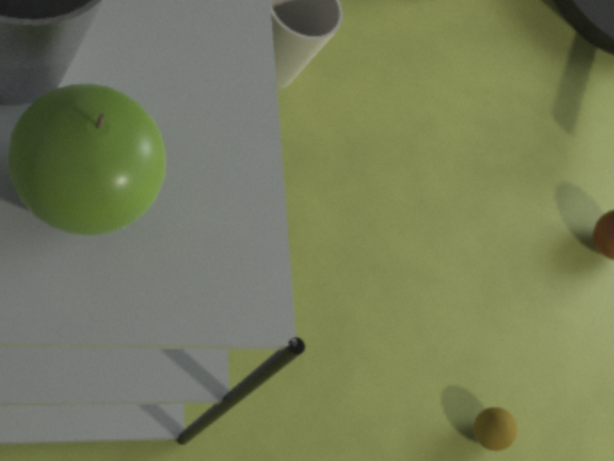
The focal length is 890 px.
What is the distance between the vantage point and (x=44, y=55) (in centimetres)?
43.0

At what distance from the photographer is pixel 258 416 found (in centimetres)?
75.4

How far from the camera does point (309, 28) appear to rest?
86.6 cm

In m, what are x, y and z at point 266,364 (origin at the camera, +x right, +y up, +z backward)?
(-0.023, -0.077, -0.513)

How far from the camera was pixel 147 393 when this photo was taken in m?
0.583

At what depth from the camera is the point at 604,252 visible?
930mm

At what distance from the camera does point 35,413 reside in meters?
0.686

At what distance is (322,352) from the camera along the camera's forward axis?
0.797m

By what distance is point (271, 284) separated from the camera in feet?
1.612

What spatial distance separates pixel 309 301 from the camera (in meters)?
0.812

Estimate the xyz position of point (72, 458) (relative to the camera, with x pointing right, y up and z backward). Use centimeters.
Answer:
(-18.1, -17.7, -69.1)

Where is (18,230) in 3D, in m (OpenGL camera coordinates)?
(-0.146, 0.000, -0.455)
